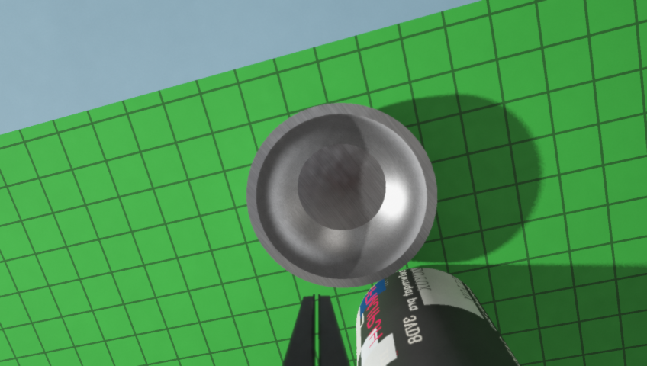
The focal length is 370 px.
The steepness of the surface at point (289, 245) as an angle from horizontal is 67°.
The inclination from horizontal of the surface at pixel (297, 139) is 52°.
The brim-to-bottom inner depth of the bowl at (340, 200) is 2.7 cm.
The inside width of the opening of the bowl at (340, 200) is 8.3 cm.
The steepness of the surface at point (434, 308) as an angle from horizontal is 90°.
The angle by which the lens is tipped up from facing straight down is 13°.
